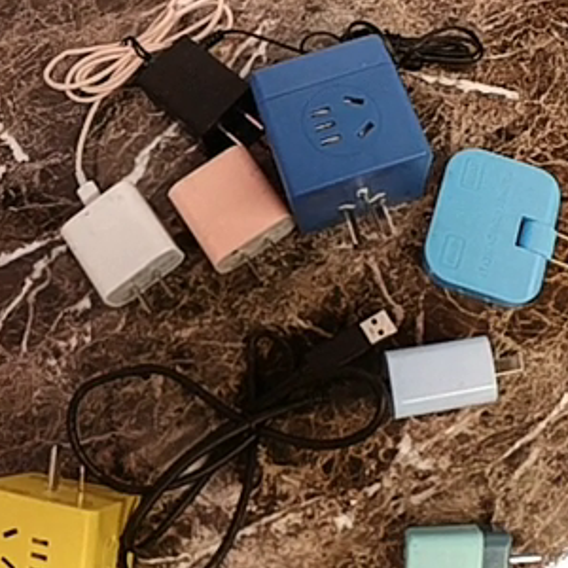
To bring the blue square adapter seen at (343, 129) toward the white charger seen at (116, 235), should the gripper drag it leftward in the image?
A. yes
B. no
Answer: A. yes
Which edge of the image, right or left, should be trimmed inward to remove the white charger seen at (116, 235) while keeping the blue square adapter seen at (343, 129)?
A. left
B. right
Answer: A. left
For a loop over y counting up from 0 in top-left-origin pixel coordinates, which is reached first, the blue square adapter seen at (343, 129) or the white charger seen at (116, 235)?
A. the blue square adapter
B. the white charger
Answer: A. the blue square adapter
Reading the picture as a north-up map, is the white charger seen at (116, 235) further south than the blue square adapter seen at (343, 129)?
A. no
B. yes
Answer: B. yes
